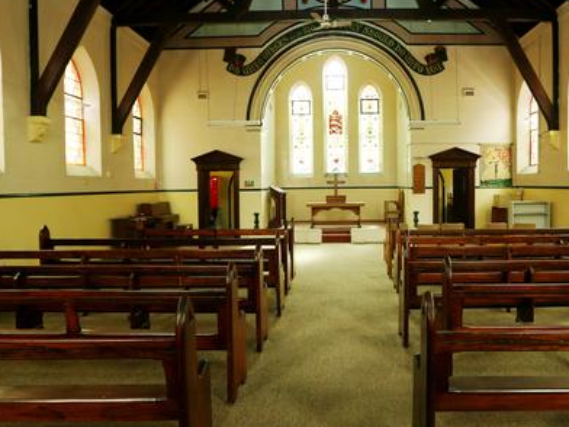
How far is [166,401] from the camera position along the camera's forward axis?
7.64 feet

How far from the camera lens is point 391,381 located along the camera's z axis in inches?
140

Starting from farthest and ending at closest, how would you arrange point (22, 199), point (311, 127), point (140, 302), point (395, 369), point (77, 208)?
point (311, 127) → point (77, 208) → point (22, 199) → point (395, 369) → point (140, 302)

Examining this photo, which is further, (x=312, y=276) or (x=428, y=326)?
(x=312, y=276)

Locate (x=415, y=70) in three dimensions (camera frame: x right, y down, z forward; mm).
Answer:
(3160, -3432, 11686)

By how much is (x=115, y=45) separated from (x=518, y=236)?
27.3ft

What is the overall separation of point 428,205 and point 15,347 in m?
10.5

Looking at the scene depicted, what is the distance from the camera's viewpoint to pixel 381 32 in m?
11.7

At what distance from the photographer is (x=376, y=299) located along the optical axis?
595cm

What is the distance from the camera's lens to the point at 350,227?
39.7 feet

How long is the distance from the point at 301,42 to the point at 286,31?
44cm

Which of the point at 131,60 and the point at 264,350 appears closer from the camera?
the point at 264,350

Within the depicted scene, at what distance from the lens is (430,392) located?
7.34ft

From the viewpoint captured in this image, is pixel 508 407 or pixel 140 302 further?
pixel 140 302

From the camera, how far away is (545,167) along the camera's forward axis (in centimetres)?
976

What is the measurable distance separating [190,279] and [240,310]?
2.49 ft

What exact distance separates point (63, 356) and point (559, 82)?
31.7 feet

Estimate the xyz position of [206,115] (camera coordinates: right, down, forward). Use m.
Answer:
(-1.85, -2.39, 12.37)

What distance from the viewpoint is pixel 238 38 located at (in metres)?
12.1

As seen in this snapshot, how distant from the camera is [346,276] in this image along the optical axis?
24.4 feet

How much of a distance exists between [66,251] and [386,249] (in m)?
4.64

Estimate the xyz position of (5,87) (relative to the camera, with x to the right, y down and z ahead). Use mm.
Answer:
(-3732, -1703, 7125)

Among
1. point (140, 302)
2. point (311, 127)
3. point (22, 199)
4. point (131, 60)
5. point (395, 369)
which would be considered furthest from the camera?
point (311, 127)
